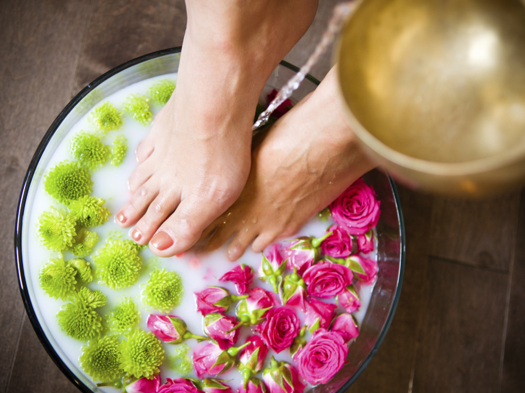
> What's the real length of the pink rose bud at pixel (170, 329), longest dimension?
5.3 centimeters or so.
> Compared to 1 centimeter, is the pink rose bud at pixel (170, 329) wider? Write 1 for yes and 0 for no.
1
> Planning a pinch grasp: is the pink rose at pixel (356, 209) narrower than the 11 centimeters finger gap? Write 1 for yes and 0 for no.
1
